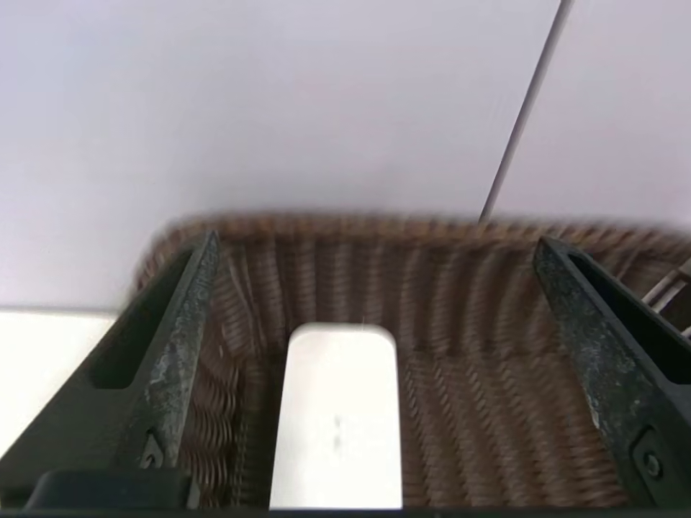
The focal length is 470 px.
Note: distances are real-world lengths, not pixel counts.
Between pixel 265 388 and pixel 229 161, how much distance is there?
0.449 ft

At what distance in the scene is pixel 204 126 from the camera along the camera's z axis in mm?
207

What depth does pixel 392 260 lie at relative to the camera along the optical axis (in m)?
0.25

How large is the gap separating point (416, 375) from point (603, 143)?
16.4 centimetres

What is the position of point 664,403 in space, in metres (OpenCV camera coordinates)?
(0.051, 0.023, 0.074)

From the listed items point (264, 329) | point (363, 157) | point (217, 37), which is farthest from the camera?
point (264, 329)

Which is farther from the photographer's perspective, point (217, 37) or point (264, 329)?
point (264, 329)

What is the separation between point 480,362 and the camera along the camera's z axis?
296 millimetres

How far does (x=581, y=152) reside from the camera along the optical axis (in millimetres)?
217

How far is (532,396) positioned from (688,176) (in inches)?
5.75

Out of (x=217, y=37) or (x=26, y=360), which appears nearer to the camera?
(x=217, y=37)

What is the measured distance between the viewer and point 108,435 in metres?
0.07

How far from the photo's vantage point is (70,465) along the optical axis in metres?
0.06

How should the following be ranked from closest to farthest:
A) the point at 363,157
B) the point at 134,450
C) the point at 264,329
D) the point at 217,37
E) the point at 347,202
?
the point at 134,450 → the point at 217,37 → the point at 363,157 → the point at 347,202 → the point at 264,329

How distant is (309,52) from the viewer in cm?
18.2

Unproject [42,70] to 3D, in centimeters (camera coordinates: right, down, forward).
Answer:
(-12.4, -7.8, 18.7)

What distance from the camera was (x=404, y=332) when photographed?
28.9cm

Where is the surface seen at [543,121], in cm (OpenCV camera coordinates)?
(8.7, -6.0, 20.4)

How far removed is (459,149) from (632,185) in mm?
92

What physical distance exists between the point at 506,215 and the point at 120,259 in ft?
0.74

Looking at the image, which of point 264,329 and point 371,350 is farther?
point 264,329

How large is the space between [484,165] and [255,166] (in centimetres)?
11.0

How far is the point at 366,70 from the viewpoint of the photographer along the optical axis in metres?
0.19
